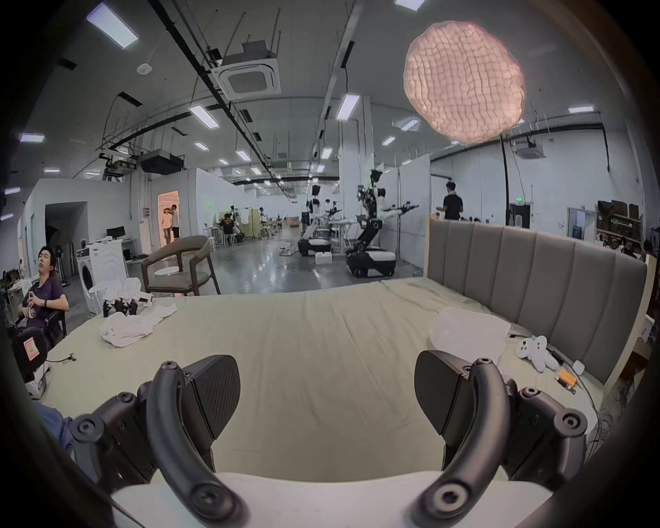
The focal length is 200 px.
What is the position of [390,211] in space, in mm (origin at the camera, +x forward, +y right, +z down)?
(2492, 808, -709)

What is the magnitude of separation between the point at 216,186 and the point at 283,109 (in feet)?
12.57

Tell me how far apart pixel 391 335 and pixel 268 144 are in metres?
8.49

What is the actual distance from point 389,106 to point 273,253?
6.34 meters

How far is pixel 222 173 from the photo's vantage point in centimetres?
669.5

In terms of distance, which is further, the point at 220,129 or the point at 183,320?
the point at 220,129

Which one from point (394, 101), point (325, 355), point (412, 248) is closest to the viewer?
point (325, 355)

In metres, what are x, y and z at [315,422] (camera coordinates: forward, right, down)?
(0.300, -0.029, 0.307)

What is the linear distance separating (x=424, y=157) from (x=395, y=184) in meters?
1.01

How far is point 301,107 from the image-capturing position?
512.9 centimetres

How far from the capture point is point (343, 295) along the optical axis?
3.028 ft

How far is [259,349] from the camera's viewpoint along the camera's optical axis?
525 mm

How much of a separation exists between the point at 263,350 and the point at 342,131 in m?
6.62

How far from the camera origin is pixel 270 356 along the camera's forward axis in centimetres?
49.5

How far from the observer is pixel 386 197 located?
12.191 feet

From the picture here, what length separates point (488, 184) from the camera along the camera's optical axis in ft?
17.51

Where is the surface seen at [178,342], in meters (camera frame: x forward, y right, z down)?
(0.505, -0.524, 0.267)

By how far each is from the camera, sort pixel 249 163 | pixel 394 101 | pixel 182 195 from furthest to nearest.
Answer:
pixel 249 163 → pixel 182 195 → pixel 394 101

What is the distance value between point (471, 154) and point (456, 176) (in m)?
1.29

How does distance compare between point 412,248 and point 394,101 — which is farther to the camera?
point 394,101

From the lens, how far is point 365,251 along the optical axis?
2.73m

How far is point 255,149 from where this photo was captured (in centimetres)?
614.8

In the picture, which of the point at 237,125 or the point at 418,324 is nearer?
the point at 418,324
